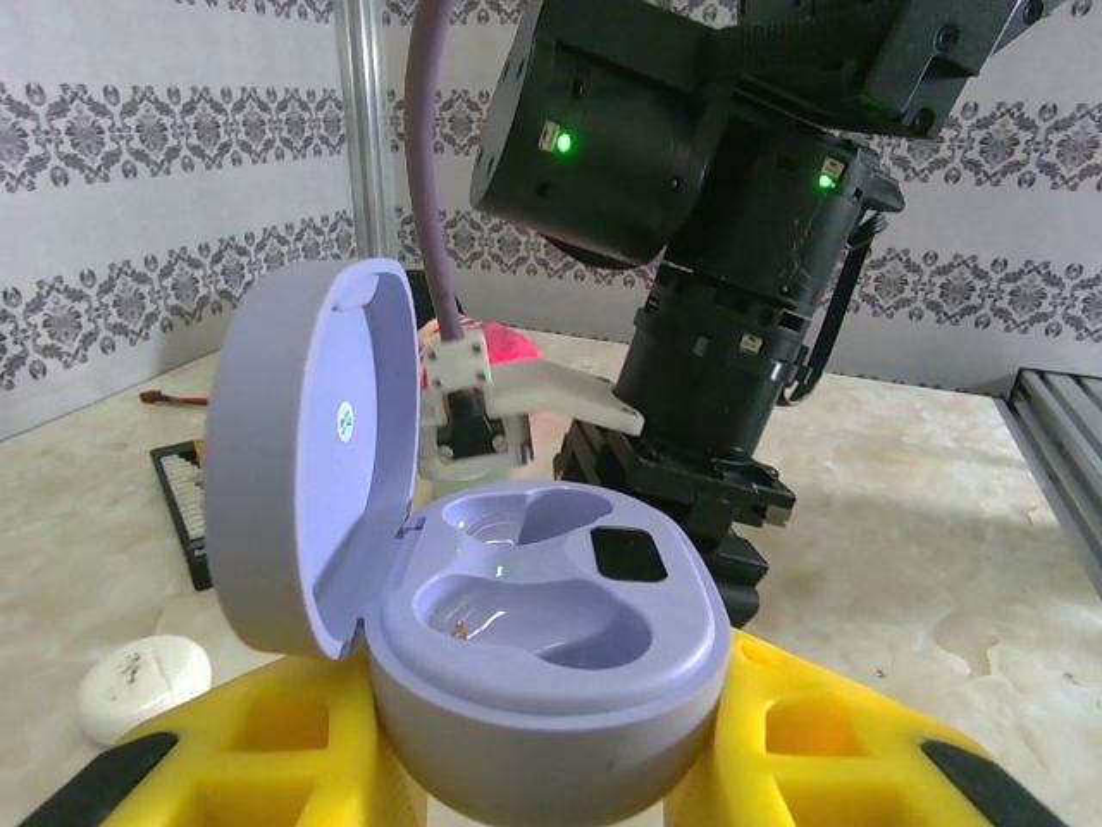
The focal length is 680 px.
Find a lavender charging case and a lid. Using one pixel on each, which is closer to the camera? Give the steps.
Lavender charging case: pixel (541, 621), depth ≈ 7.6 cm
Lid: pixel (297, 414), depth ≈ 5.6 cm
Compare the depths: 5.6 < 7.6
Closer to the camera: lid
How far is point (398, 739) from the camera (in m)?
0.066
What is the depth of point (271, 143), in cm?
69.0
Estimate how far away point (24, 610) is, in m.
0.334
